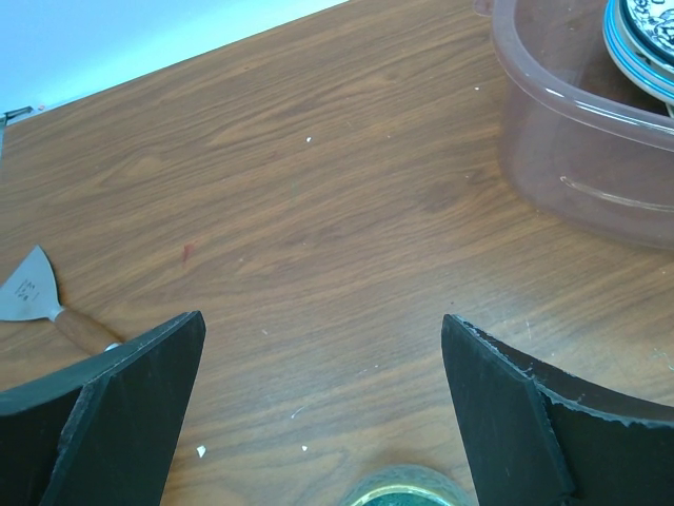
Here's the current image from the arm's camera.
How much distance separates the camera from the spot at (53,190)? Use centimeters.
I'd say 48.7 cm.
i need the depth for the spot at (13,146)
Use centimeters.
It's about 53.3 cm away.
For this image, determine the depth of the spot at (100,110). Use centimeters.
It's 53.4 cm away.
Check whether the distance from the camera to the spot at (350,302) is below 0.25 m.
no
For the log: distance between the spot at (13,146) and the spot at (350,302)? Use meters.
0.506 m
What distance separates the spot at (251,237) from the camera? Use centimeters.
Estimated at 41.2 cm.
